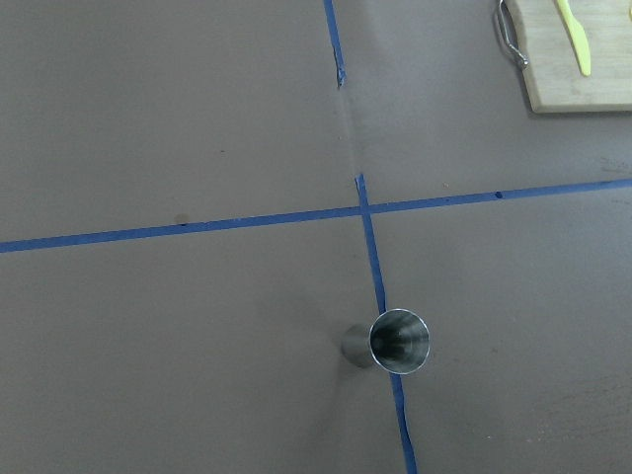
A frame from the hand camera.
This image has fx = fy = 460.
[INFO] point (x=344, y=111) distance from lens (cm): 51.8
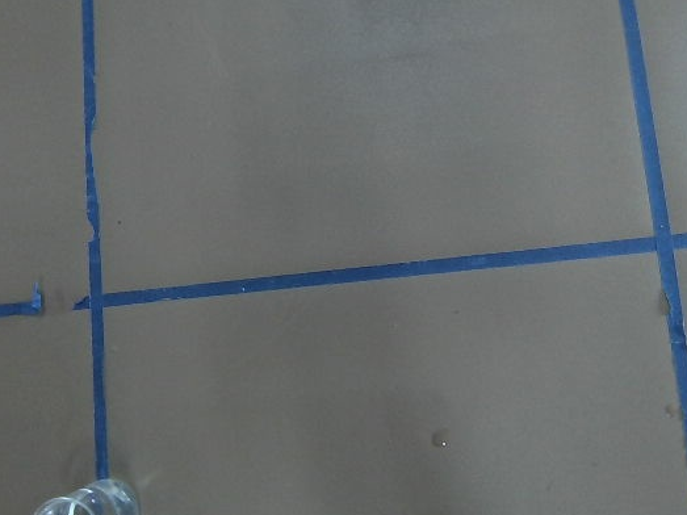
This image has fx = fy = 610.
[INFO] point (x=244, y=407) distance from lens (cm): 43.0
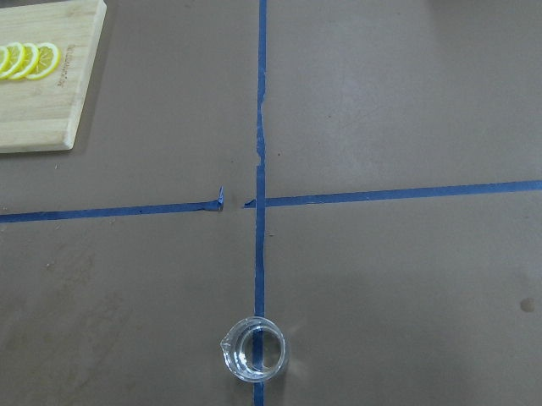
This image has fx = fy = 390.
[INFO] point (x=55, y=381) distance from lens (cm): 38.6
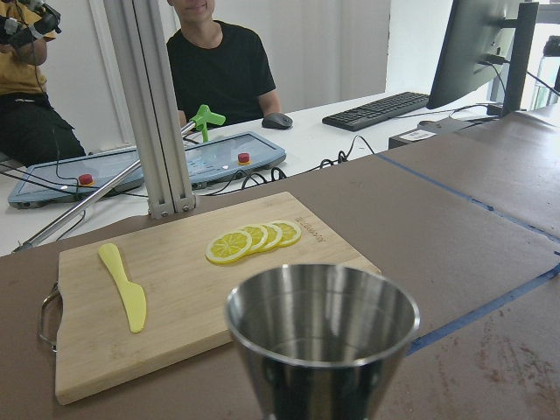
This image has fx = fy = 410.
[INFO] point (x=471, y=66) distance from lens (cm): 96.0
